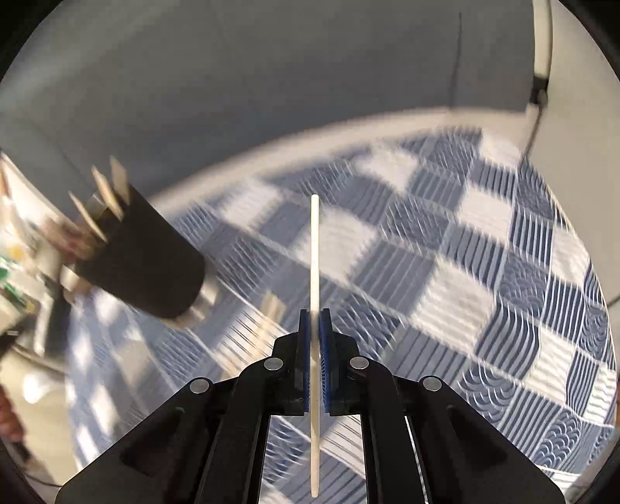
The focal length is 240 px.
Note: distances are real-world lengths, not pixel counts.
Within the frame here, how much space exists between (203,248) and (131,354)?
20.5 centimetres

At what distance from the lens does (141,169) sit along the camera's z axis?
35.4 cm

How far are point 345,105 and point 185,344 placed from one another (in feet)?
1.39

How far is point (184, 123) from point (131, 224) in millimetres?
242

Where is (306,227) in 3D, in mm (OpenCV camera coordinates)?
(-3, -37, 291)

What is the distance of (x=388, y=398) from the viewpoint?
60 millimetres

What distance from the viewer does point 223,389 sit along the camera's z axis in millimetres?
70

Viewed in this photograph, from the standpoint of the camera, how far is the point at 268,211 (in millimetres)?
322

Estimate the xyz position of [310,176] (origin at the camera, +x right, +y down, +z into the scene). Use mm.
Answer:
(2, -119, 334)

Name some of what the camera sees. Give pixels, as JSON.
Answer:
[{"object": "white stick", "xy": [314, 255]}]

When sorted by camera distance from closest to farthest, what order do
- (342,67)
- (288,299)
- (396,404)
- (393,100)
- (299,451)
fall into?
1. (396,404)
2. (299,451)
3. (288,299)
4. (342,67)
5. (393,100)

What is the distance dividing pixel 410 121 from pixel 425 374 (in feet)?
1.32

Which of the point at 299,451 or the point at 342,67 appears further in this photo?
the point at 342,67

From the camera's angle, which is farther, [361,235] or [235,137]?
[235,137]

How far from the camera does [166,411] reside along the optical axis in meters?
0.05

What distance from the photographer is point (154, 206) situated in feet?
1.45

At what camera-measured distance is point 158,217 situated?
20.9 centimetres

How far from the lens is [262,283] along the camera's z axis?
0.881 ft
